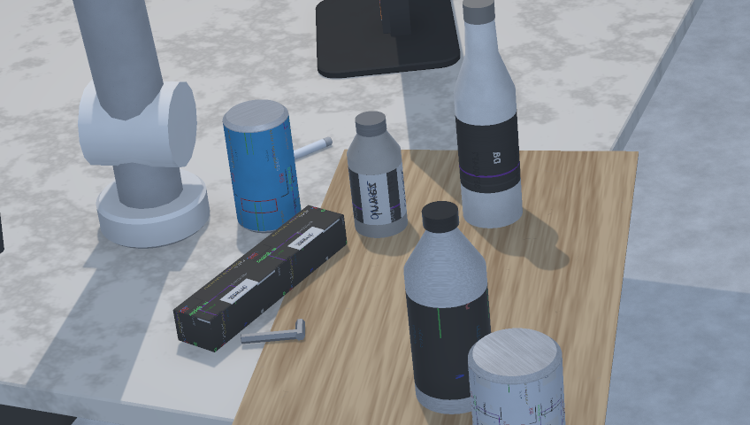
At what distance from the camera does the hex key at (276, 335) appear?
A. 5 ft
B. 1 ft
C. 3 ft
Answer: A. 5 ft
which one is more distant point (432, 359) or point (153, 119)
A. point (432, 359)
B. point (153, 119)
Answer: B. point (153, 119)
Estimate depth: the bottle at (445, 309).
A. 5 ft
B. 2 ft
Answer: A. 5 ft
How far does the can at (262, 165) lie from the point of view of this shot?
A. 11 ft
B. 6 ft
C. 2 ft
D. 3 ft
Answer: B. 6 ft
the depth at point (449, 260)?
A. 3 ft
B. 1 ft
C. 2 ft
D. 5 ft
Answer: D. 5 ft
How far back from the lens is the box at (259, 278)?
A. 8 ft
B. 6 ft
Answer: B. 6 ft
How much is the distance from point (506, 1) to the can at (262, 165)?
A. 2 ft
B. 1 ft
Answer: A. 2 ft
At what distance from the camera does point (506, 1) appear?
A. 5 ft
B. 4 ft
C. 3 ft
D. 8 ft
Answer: D. 8 ft
